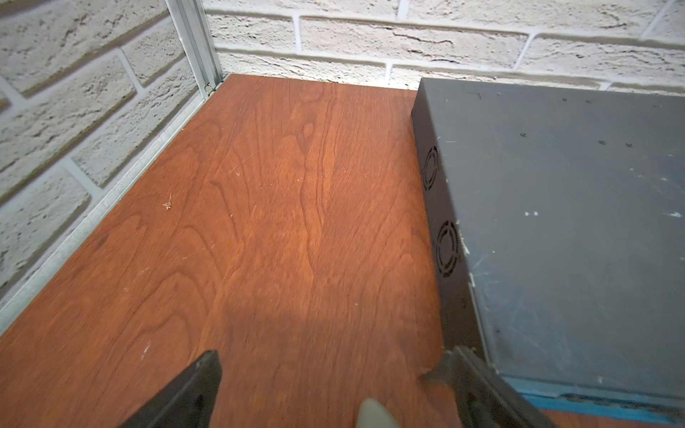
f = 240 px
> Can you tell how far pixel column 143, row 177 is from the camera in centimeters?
Approx. 24.7 centimeters.
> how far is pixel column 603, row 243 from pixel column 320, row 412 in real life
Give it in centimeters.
Approx. 19.8 centimeters.
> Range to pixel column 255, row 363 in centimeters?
Approx. 14.9 centimeters.
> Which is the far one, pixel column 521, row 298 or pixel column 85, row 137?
Pixel column 85, row 137.
